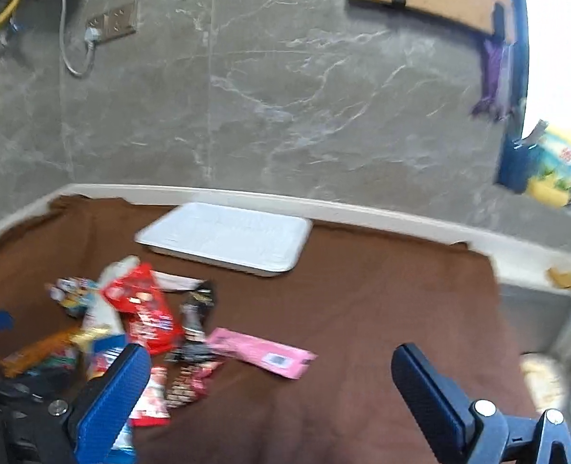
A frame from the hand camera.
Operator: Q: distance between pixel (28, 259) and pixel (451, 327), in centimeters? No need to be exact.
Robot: 75 cm.
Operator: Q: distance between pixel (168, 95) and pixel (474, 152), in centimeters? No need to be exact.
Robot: 63 cm.
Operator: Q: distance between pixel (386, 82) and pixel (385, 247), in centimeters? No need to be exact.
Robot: 31 cm.
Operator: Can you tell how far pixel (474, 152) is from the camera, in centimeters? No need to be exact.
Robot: 48 cm.
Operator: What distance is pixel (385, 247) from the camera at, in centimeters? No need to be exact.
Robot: 53 cm.
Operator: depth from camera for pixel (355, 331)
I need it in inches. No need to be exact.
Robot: 13 in.
